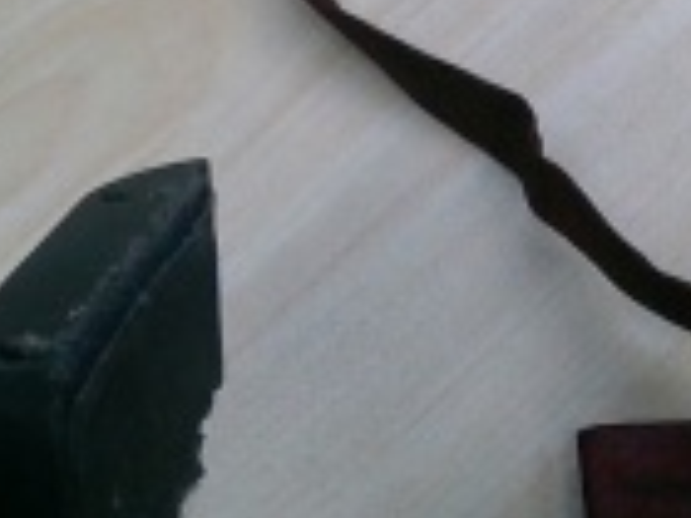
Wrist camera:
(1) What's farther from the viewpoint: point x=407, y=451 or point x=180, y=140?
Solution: point x=180, y=140
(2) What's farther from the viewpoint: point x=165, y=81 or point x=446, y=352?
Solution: point x=165, y=81
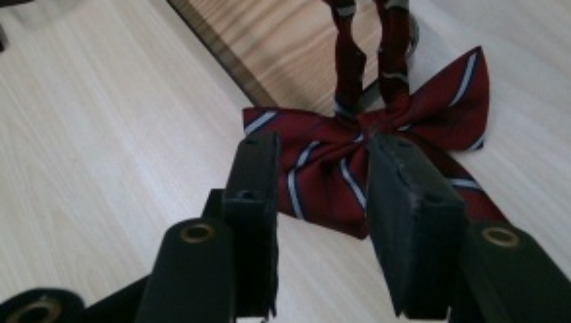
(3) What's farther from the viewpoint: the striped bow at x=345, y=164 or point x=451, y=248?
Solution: the striped bow at x=345, y=164
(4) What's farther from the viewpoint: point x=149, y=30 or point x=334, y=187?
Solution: point x=149, y=30
